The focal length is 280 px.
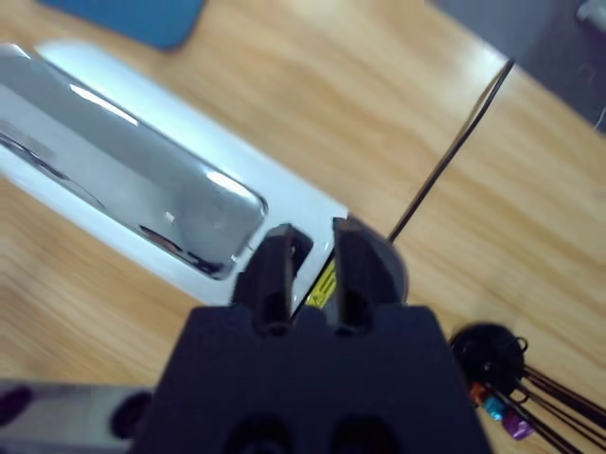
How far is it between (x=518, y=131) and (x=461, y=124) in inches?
3.12

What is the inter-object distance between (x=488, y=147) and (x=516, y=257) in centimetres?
15.4

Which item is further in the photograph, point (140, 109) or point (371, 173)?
point (371, 173)

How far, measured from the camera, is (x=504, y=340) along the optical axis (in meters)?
0.370

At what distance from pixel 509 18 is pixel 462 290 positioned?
137.5cm

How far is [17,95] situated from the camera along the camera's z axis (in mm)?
137

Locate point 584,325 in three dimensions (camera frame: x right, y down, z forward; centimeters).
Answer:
(38.5, 12.0, 38.5)

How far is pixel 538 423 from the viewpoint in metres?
0.269

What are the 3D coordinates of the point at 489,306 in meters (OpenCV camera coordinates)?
(0.241, 0.090, 0.379)

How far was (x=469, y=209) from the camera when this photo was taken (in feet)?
1.229

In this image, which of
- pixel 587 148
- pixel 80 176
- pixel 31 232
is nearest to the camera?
pixel 80 176

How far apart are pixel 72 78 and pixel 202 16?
0.294 m

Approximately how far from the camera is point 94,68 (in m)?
0.149

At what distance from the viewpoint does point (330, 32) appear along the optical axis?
363mm

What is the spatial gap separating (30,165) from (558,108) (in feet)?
1.824

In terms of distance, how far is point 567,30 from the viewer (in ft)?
3.705

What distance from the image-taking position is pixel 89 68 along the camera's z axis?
0.148 meters

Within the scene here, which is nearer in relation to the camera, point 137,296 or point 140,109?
point 140,109

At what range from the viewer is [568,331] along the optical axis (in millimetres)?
384

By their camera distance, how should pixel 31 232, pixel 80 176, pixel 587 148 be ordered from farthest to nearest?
pixel 587 148, pixel 31 232, pixel 80 176

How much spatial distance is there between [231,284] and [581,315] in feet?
1.609

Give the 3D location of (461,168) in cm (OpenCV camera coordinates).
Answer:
(20.0, -9.5, 37.3)

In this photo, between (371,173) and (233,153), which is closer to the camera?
(233,153)
